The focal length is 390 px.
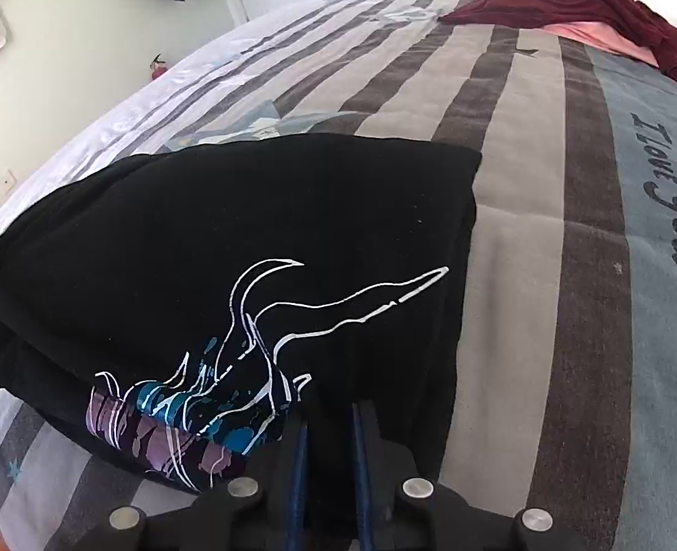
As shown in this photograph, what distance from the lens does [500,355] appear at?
15.3 cm

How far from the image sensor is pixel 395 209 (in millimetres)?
146

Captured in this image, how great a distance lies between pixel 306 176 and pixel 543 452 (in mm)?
147

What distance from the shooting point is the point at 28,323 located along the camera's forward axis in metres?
0.137

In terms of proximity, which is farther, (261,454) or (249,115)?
(249,115)

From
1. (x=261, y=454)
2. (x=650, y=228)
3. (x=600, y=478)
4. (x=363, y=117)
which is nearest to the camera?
(x=261, y=454)

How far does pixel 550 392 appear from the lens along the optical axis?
0.446 ft

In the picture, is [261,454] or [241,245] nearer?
[261,454]

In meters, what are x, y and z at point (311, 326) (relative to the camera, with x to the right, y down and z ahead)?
(-0.009, 0.016, 0.124)

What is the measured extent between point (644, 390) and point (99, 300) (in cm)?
23.7

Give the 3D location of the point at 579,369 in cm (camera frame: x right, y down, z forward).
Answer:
(10.4, 3.8, 13.8)

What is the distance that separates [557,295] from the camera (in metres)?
0.164

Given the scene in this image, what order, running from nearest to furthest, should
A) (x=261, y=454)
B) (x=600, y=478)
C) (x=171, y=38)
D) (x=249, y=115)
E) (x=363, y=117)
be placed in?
(x=261, y=454), (x=600, y=478), (x=363, y=117), (x=249, y=115), (x=171, y=38)

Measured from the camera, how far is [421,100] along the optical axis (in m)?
0.324

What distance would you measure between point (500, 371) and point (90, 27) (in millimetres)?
2426

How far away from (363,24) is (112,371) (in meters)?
0.733

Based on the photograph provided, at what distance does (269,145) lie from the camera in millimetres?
180

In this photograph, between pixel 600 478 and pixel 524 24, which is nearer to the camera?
pixel 600 478

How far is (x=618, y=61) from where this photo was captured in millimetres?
373

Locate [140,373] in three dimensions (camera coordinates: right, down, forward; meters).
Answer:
(-0.073, 0.035, 0.126)

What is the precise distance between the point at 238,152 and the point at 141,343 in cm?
10.2

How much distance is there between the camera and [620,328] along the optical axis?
145 millimetres
